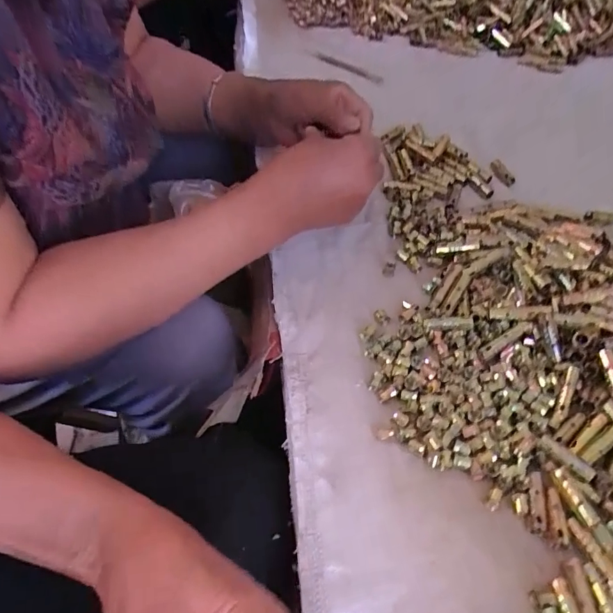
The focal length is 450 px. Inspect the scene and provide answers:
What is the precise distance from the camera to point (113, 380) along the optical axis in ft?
1.25

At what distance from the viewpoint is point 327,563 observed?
26.0 centimetres

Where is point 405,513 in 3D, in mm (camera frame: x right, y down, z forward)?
(69, 145, 289)

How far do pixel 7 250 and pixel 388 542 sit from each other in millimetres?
312

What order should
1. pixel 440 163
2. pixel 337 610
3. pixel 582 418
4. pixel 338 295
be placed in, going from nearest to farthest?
pixel 337 610 → pixel 582 418 → pixel 338 295 → pixel 440 163

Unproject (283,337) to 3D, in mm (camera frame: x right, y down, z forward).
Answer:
(-18, 28, 372)

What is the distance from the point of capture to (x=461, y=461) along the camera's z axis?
0.30 metres

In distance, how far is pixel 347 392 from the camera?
1.110ft

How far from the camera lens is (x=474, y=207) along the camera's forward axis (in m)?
0.50

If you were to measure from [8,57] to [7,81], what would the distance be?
0.01 m

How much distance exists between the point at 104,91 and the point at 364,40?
55.9 centimetres

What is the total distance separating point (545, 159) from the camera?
66.9 cm

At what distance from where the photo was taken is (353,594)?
0.25 metres

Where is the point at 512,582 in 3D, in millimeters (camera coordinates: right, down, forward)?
(131, 175, 254)

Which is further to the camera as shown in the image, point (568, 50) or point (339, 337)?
point (568, 50)

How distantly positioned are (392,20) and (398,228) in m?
0.62

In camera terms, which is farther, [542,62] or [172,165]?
[542,62]

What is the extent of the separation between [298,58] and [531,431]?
85.7 cm

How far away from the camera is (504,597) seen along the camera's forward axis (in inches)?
9.78

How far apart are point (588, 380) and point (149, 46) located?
59.9 cm

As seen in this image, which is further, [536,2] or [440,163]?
[536,2]

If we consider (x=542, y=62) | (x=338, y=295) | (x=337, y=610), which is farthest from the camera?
(x=542, y=62)

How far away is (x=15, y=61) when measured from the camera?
319 millimetres
